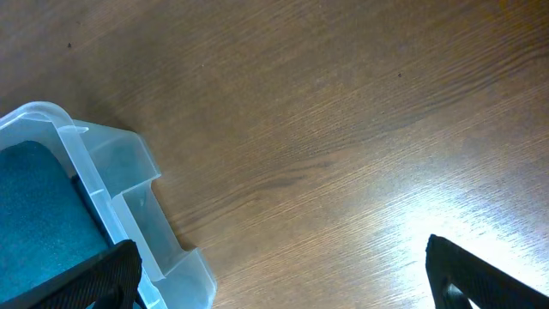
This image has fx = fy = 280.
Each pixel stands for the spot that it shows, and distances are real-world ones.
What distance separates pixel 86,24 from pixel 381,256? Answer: about 472 mm
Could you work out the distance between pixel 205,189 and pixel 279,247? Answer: about 118 mm
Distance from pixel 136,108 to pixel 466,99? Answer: about 398 mm
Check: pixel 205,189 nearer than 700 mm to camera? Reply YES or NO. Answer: YES
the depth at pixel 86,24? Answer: about 354 mm
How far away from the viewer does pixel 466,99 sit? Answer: about 318 mm
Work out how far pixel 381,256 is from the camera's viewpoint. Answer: about 337 mm
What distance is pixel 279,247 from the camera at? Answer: about 348 mm
